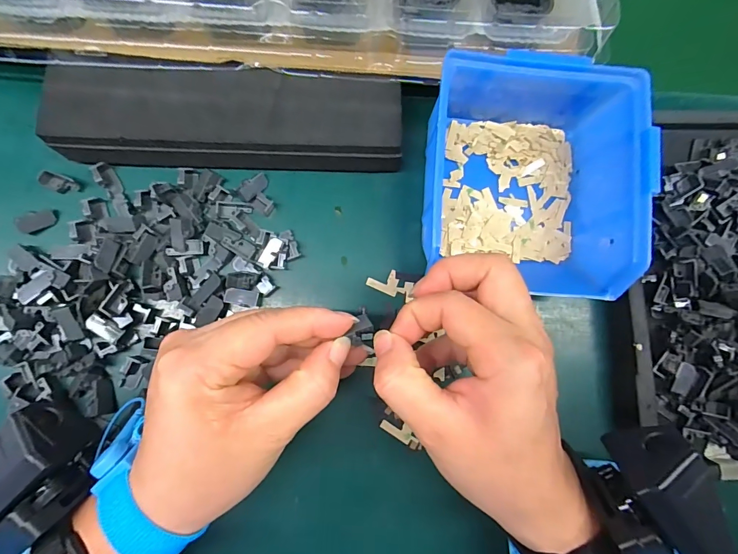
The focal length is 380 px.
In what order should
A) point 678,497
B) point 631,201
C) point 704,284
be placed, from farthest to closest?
1. point 704,284
2. point 631,201
3. point 678,497

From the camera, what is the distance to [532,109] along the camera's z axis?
0.272 m

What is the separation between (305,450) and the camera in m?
0.253

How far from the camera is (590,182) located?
25.9cm

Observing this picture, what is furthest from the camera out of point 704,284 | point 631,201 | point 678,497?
point 704,284

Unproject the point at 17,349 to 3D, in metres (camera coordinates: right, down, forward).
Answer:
(-0.217, 0.045, 0.236)

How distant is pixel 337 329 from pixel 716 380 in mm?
253

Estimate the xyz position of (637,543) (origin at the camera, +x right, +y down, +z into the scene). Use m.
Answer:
(0.109, 0.108, 0.155)

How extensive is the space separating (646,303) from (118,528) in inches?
12.46

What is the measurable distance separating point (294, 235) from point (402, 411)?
0.148m

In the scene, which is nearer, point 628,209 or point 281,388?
point 281,388

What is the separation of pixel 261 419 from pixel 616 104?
267 millimetres

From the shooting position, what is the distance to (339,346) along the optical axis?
0.181 m

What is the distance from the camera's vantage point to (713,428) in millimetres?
254

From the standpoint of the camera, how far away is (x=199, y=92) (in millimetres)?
241

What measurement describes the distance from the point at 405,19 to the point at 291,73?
76 millimetres

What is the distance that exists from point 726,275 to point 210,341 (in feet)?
0.992

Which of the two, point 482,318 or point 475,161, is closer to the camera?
point 482,318

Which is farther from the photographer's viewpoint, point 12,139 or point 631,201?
point 12,139

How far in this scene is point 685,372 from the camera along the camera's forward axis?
0.249 m

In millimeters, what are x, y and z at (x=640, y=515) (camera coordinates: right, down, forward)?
(112, 98, 158)

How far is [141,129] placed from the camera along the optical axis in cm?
23.1

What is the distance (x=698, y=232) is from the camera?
0.852 ft
